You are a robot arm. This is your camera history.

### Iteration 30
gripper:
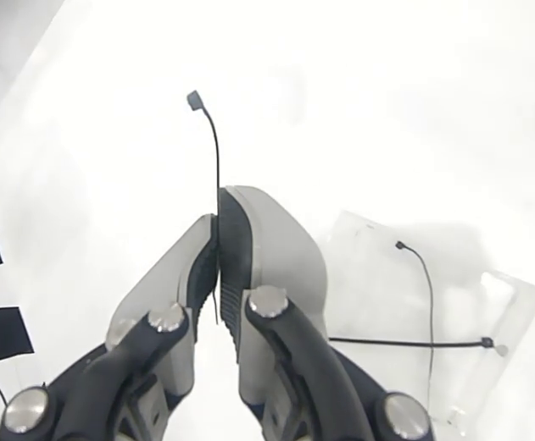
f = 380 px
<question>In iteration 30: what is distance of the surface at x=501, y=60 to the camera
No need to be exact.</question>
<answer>Roughly 22 cm.</answer>
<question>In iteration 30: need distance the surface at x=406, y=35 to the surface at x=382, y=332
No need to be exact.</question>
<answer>About 18 cm, straight-line.</answer>

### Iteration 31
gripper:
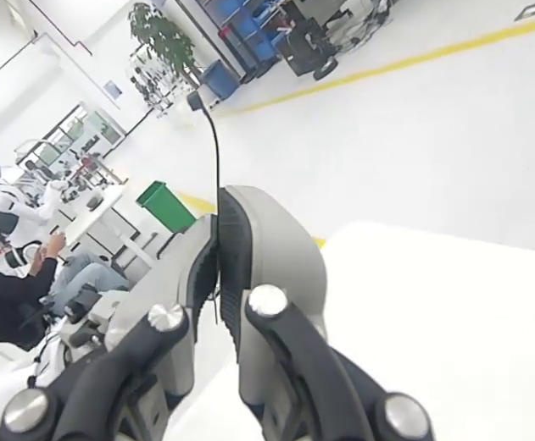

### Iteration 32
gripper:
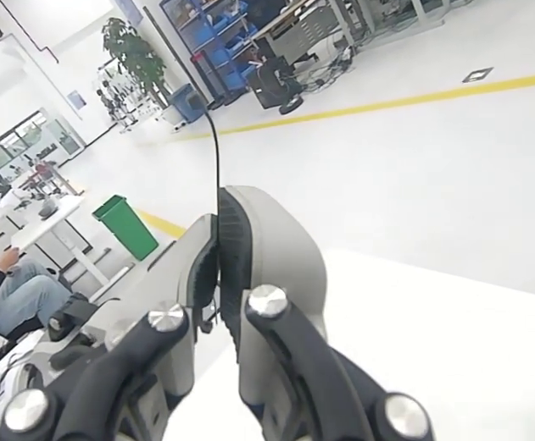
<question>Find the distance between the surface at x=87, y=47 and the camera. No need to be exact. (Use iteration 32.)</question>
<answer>Approximately 581 cm.</answer>

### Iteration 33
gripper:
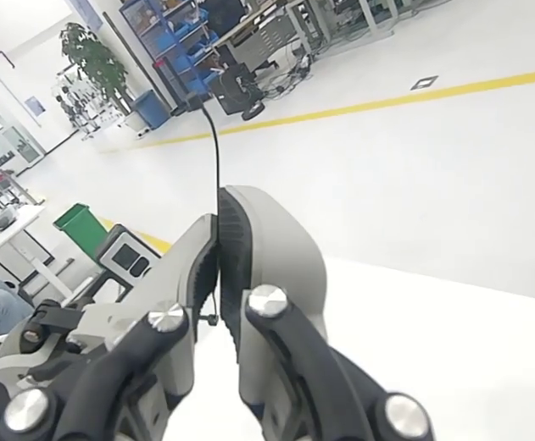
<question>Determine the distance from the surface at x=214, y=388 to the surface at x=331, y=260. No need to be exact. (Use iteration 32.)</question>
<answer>Looks like 26 cm.</answer>

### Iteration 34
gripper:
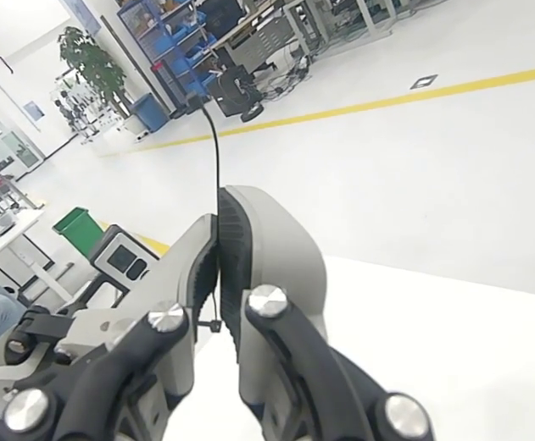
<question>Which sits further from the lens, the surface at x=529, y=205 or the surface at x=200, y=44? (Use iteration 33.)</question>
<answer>That's the surface at x=200, y=44.</answer>
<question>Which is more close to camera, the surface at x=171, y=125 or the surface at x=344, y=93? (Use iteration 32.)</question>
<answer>the surface at x=344, y=93</answer>
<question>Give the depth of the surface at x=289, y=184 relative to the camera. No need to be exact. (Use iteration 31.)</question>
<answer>I'd say 242 cm.</answer>
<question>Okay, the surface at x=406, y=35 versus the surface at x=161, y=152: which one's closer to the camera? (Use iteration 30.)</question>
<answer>The surface at x=406, y=35 is nearer the lens.</answer>
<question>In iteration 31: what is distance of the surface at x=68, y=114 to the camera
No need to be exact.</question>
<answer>Around 568 cm.</answer>
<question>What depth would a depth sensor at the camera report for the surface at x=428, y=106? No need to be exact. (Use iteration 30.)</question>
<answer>That's 23 cm.</answer>
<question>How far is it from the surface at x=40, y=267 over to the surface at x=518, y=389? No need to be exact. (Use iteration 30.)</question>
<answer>It comes to 41 cm.</answer>
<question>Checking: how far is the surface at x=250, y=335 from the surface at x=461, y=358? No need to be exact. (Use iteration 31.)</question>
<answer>36 cm or so.</answer>
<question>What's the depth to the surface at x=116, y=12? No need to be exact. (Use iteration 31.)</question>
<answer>Around 579 cm.</answer>
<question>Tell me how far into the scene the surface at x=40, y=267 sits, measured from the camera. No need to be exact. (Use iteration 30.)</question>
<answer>Looks like 38 cm.</answer>
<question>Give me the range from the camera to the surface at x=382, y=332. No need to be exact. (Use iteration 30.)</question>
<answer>Roughly 23 cm from the viewpoint.</answer>
